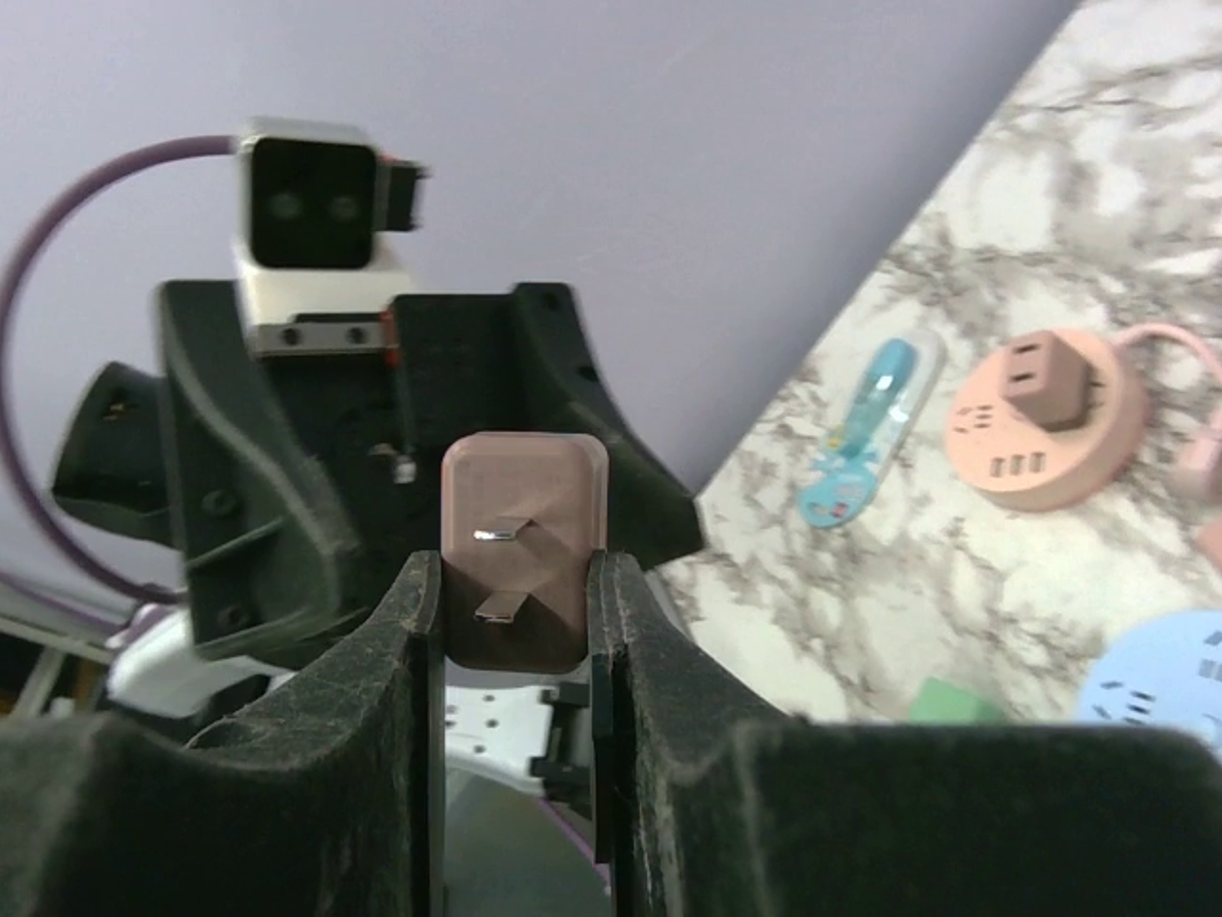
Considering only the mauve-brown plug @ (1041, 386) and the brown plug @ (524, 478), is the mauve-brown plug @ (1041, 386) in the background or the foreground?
the background
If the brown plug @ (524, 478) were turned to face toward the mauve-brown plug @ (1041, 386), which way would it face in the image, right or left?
right
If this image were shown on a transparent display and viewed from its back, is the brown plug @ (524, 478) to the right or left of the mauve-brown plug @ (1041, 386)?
right
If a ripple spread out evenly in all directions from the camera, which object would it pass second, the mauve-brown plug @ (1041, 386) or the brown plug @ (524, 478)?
the mauve-brown plug
